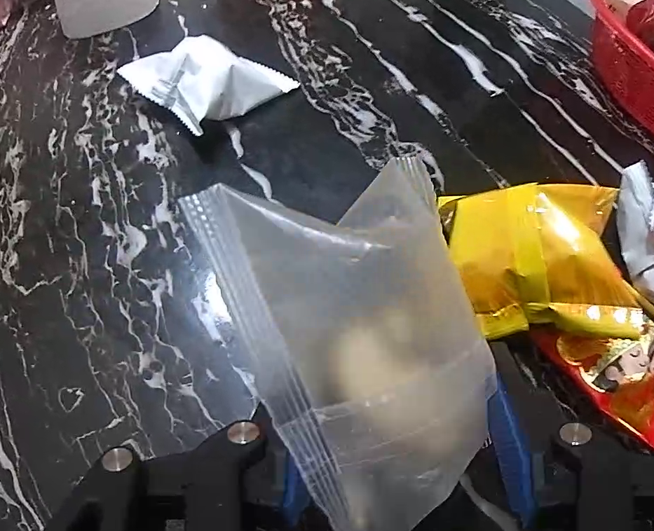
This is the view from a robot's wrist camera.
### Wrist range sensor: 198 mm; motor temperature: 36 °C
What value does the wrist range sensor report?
198 mm

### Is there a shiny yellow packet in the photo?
Yes, a shiny yellow packet is on the right side.

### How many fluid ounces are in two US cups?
There are 16 US fluid ounces in two US cups.

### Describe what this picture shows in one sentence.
A black gripper is at a cloudy see-through packet with something pale inside, above a dark surface with white veins where white, yellow and red packets also lie.

### For this photo, is point (491, 263) or point (305, 406) closer to the camera? Answer in a sentence.
Of point (491, 263) and point (305, 406), the shallower in depth is point (305, 406).

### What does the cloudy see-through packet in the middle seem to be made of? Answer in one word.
Plastic

### Which of point (351, 405) and point (130, 346) is at the front, depth-wise? Answer in a sentence.
Out of point (351, 405) and point (130, 346), closest to the camera is point (351, 405).

### Please tell me whether point (568, 260) or point (115, 330) is farther from the camera. Answer in a sentence.
Out of point (568, 260) and point (115, 330), the one further from the camera is point (115, 330).

### In this image, is the table at (57, 258) over 0.4 m away from the camera? Return a boolean.
False

